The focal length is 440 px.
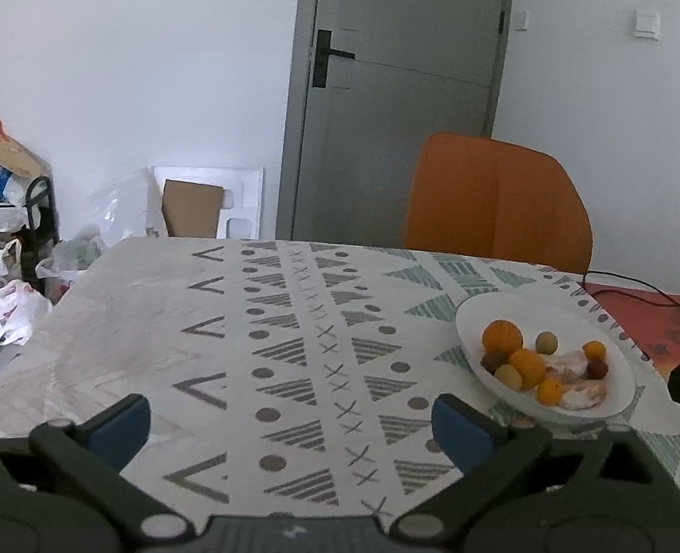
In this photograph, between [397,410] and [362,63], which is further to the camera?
[362,63]

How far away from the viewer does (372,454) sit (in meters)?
0.301

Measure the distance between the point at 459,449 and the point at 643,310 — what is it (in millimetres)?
705

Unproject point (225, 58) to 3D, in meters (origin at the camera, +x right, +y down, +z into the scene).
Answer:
(-0.421, -0.847, 1.500)

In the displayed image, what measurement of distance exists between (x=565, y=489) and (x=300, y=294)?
0.428 metres

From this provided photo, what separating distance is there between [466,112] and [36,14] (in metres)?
1.866

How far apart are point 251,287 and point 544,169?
767 mm

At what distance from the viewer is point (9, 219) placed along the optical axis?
1407mm

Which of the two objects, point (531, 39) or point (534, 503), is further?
point (531, 39)

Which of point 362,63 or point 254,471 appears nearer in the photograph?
point 254,471

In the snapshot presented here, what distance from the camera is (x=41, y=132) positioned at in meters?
1.460

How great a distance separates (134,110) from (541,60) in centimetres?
159.4

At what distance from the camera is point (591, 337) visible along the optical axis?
0.440 m

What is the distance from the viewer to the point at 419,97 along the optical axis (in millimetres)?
1687

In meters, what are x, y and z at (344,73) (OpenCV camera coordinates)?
(0.032, -0.799, 1.601)

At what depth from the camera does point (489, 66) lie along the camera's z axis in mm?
1662

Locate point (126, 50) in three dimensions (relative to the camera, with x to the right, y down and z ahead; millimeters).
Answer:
(-806, -897, 1402)

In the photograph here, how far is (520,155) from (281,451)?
2.892 ft

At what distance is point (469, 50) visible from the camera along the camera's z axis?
1.621 meters

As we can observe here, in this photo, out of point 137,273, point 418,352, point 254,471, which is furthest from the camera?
point 137,273

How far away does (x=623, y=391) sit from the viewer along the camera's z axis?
0.356 meters

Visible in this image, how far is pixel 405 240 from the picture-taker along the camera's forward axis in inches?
32.04

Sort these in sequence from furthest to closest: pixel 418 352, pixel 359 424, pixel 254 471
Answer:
pixel 418 352 → pixel 359 424 → pixel 254 471
